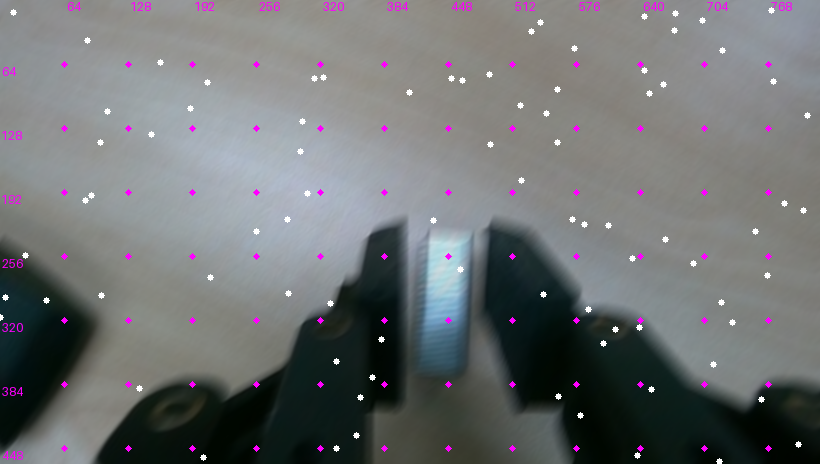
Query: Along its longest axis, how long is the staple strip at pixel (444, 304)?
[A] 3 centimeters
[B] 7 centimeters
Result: A
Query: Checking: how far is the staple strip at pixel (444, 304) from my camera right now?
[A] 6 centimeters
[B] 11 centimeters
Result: B
